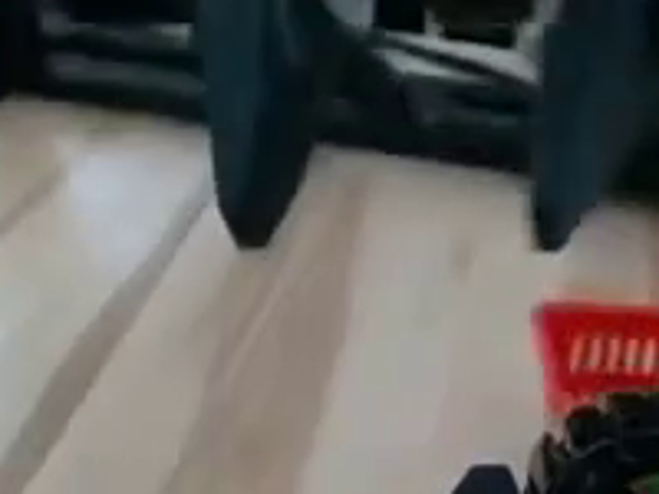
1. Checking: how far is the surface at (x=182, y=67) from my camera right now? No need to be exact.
approximately 65 centimeters
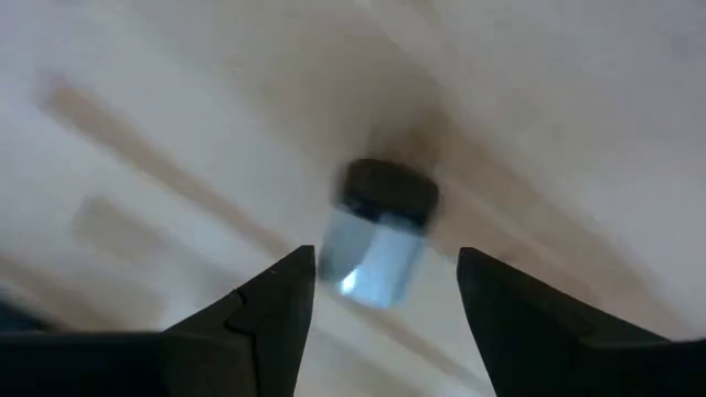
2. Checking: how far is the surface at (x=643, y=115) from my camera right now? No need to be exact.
approximately 10 centimeters
